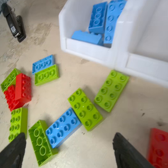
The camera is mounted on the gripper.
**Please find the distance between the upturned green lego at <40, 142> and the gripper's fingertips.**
~12.9 centimetres

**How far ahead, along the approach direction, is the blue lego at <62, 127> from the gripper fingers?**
~7.0 centimetres

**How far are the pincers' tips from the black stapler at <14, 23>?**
~40.0 centimetres

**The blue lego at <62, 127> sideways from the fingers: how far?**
left by 1.1 centimetres

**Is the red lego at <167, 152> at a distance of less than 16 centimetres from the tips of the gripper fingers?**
yep

